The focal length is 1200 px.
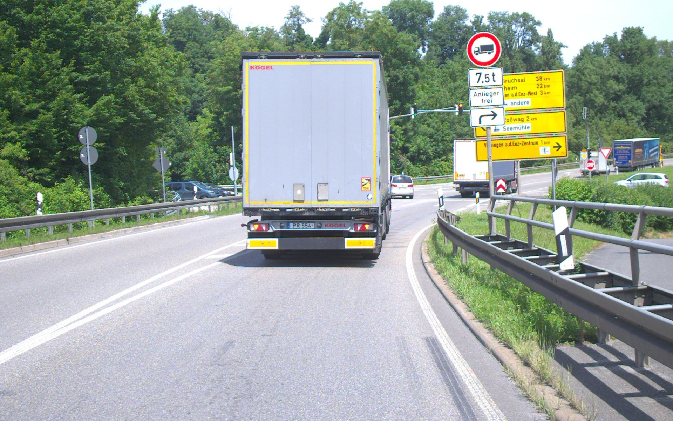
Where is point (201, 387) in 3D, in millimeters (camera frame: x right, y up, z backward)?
(-1009, -1371, -9143)

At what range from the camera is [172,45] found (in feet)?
164

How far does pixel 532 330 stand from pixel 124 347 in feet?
12.6

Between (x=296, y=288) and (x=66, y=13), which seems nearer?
(x=296, y=288)

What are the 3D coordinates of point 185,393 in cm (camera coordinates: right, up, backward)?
(-109, -136, -880)

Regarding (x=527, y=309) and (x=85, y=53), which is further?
(x=85, y=53)

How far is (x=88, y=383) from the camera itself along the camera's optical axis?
9244mm

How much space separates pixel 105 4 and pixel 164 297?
2992 centimetres

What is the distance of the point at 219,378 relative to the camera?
956cm

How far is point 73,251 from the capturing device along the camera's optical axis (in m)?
26.9

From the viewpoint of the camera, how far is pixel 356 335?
1231 centimetres

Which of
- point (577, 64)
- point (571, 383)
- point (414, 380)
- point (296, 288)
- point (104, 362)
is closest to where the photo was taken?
point (571, 383)

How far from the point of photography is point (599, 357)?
9795 mm

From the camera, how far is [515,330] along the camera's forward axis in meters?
11.1

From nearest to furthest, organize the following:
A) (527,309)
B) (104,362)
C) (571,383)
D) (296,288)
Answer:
(571,383) < (104,362) < (527,309) < (296,288)

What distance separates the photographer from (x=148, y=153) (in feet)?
173

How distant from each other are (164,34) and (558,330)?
134 ft

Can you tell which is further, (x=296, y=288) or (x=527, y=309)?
(x=296, y=288)

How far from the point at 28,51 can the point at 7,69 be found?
945 mm

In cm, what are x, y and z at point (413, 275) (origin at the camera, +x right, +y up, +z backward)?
(132, -115, -1986)

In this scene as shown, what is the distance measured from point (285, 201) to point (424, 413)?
13.7 metres

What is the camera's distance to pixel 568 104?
1540 inches

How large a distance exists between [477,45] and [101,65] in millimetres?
25472
